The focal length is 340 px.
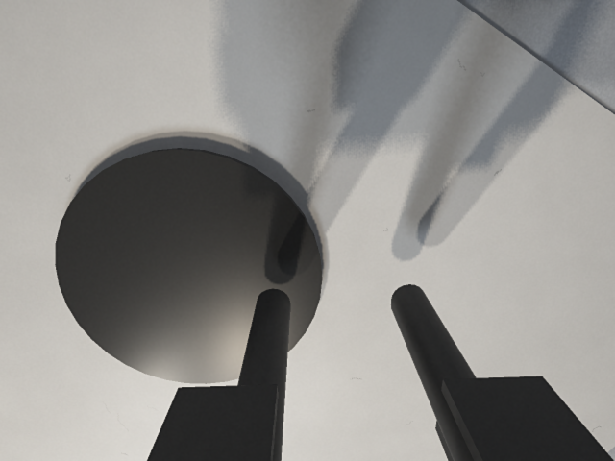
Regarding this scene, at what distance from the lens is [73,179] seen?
10.9cm

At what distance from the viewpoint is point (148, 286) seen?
118 millimetres

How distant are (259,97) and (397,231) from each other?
6.4 cm

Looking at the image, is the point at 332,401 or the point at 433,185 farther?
the point at 332,401

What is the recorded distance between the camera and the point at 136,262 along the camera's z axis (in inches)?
4.53

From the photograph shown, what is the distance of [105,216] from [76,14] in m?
0.057

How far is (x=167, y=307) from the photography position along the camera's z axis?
122 mm

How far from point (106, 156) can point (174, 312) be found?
0.058 m

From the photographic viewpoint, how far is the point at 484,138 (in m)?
0.110

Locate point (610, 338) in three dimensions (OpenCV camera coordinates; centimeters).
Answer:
(12.6, 4.5, 14.1)

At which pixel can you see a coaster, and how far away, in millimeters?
(184,261), 116 millimeters

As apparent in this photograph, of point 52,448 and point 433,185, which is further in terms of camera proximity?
point 52,448

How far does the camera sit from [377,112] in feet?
0.348

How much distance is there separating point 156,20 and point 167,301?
0.088 meters

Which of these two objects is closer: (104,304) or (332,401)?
(104,304)

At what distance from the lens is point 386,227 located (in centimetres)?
11.9

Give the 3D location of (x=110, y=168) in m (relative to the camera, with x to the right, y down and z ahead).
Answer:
(-0.060, -0.019, 0.104)

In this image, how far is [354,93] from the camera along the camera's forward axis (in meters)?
0.104
